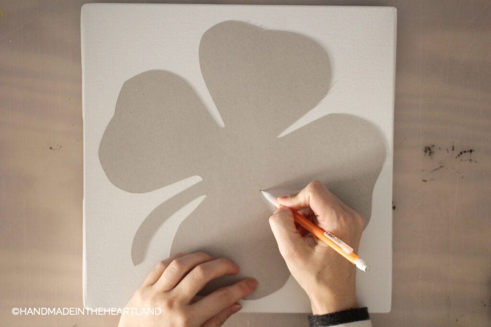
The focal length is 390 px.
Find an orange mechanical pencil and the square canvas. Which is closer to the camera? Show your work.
Orange mechanical pencil: pixel (323, 236), depth ≈ 34.7 cm
Square canvas: pixel (230, 139), depth ≈ 39.2 cm
Compare the depths: 34.7 < 39.2
Closer to the camera: orange mechanical pencil
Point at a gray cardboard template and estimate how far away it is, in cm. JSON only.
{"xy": [238, 148], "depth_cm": 39.2}
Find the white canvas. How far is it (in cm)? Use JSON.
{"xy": [157, 48], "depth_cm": 39.5}
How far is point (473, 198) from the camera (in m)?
0.409
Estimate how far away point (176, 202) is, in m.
0.394
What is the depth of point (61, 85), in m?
0.410
